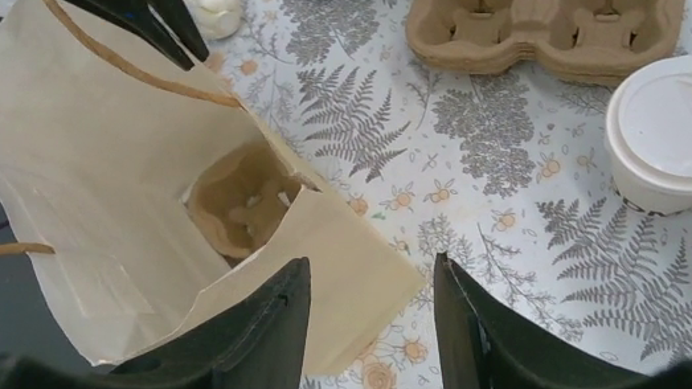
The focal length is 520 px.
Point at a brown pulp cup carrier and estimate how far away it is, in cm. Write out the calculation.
Position in the image: (597, 17)
Opposite edges: (408, 18), (682, 18)
Size in the image = 682 - 408 = 274 px
Actual size ≈ 21.3 cm
Depth = focal length × actual size / size in the image = 520 × 21.3 / 274 = 40.4 cm
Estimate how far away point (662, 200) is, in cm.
33.7
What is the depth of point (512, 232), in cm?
43.4
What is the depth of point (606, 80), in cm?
39.7
